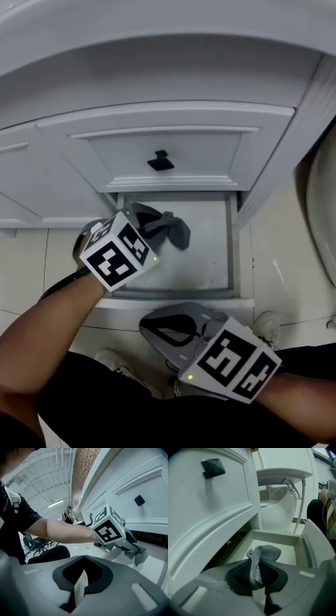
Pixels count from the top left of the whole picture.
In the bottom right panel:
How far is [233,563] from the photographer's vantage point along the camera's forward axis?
7.4 centimetres

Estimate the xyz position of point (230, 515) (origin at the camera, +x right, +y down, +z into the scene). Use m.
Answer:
(-0.039, -0.031, 0.086)

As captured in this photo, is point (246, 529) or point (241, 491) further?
point (246, 529)

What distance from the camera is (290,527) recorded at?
2.488ft

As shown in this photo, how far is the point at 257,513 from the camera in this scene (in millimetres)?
206

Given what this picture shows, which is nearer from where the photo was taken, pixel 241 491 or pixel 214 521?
pixel 214 521

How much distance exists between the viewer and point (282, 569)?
0.156 ft

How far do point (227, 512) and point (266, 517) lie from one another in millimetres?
493

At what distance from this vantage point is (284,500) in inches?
15.96

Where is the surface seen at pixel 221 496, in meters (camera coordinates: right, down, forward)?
(-0.048, -0.056, 0.062)

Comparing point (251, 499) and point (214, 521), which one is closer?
point (214, 521)

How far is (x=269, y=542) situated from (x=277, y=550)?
0.112 metres

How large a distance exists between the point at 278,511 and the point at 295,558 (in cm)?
46.9

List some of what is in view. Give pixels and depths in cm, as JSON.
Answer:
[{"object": "drawer floor", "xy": [286, 554], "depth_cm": 16.3}, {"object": "cloth", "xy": [261, 554], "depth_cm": 11.4}]

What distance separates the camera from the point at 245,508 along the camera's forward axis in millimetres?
124

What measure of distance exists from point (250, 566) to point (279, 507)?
0.560 m

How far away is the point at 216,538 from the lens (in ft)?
0.214

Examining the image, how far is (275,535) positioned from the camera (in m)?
0.200
